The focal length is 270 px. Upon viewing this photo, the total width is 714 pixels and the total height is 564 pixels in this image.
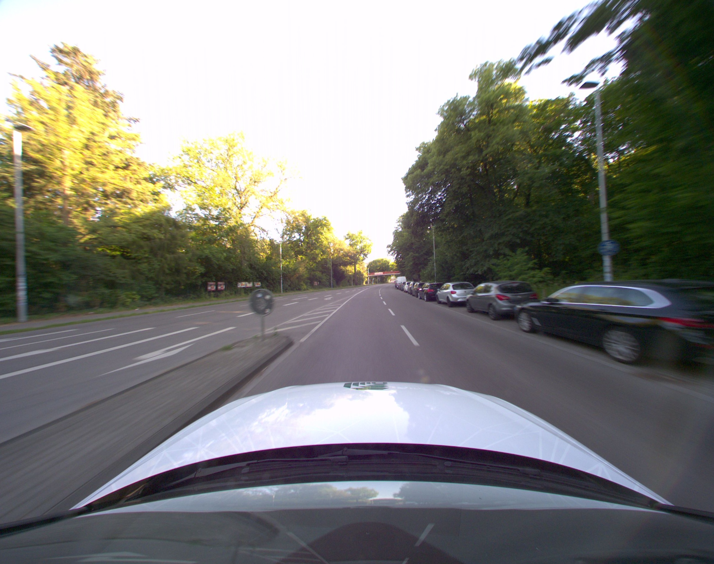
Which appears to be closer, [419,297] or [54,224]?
[54,224]

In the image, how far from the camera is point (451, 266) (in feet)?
106

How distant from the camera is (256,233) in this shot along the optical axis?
125 feet

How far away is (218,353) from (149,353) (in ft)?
6.37

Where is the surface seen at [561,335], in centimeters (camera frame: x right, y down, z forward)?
(491, 133, 657)

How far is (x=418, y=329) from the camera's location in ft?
28.4

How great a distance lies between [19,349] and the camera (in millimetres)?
7162

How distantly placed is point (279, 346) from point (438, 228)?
74.7 ft

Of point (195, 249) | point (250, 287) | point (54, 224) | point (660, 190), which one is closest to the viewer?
point (660, 190)

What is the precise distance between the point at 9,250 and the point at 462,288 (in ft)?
70.7

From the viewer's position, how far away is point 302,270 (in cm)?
4692

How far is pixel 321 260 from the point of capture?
67.6m

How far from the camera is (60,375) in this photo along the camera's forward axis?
4.85 metres

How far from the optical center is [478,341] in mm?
6883

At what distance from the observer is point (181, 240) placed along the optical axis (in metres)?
20.6

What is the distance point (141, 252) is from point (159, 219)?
4.56 m

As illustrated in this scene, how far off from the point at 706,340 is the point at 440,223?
18.4 meters

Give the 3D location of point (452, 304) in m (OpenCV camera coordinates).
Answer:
(5.28, 1.37, 15.53)

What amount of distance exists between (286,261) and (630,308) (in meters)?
44.3

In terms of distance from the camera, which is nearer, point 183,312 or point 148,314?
point 148,314

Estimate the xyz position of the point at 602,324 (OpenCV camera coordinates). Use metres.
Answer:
(4.71, 0.86, 5.22)

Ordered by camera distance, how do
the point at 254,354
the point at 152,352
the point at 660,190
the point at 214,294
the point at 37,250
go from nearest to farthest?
the point at 254,354 < the point at 152,352 < the point at 660,190 < the point at 37,250 < the point at 214,294
